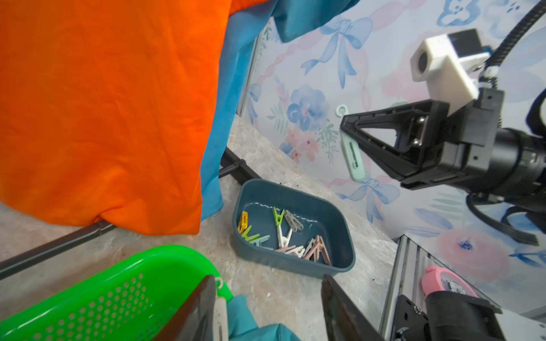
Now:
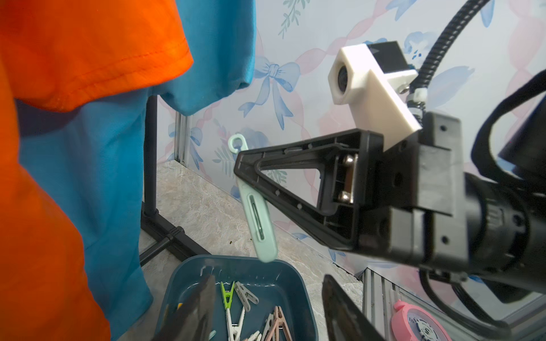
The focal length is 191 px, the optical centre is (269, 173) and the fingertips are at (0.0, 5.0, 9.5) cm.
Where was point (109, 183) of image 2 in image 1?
[229, 86]
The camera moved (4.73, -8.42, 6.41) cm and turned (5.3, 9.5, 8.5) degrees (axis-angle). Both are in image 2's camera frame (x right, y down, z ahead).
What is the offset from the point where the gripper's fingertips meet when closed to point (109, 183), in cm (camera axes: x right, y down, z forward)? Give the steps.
In image 1: (229, 86)
Lens distortion: small
Without the rotation = (229, 86) rotated by (-5.3, -9.5, -8.5) degrees = (185, 112)
Parallax in x = 185 − 109 = 76 px
Pixels from centre = 185 − 269 = -84 px
Depth = (focal length × move right − pixels from centre × move ahead) ÷ parallax = (191 × 4.73 − (-84) × 6.41) ÷ 76 = (903.43 − (-538.44)) ÷ 76 = 1441.87 ÷ 76 = 19.0 cm
Right of the camera = (x − centre x) × depth ÷ focal length = (109 − 269) × 19.0 ÷ 191 = -15.9 cm
Down from the camera = (y − centre y) × depth ÷ focal length = (183 − 173) × 19.0 ÷ 191 = 1.0 cm
From the fingertips = (right, down, depth) − fingertips = (-15.9, 1.0, 19.0) − (0.0, 5.0, 9.5) = (-15.9, -4.0, 9.5) cm
If I closed now, would that point be between the fingertips? no
